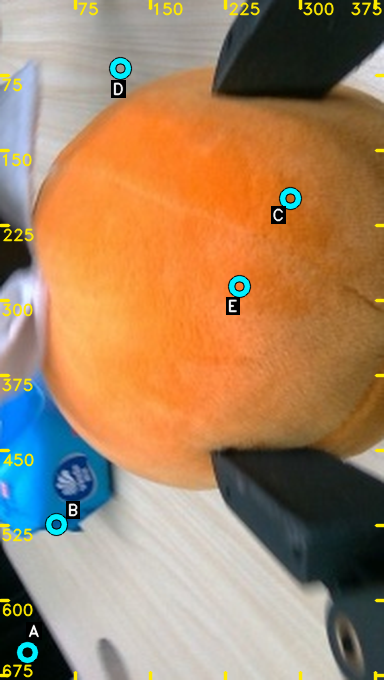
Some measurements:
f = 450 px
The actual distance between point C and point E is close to 1.7 centimeters.
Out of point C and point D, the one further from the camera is point D.
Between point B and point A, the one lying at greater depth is point A.
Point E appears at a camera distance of 7.3 centimeters.
